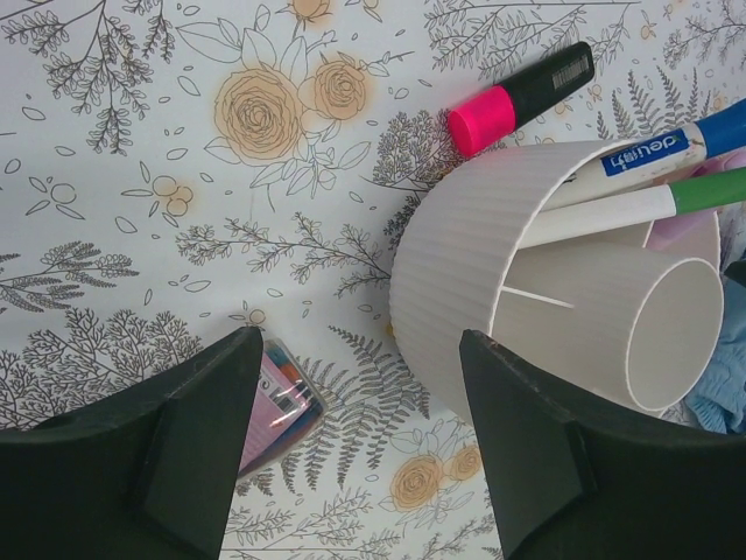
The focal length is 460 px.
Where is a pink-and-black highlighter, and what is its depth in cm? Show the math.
Location: (519, 99)
Edges: (509, 75), (535, 118)
Size in pixels = sqrt((535 - 509)**2 + (118 - 75)**2) = 50 px
True size ~ 2.8 cm
Distance from the camera = focal length * true size / size in pixels = 460 * 2.8 / 50 = 25.8 cm
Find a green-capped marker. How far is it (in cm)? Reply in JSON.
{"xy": [657, 200], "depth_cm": 16.9}
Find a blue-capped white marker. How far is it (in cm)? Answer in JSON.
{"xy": [652, 149], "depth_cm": 16.9}
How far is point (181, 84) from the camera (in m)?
0.185
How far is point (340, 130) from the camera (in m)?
0.219
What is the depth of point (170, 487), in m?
0.083
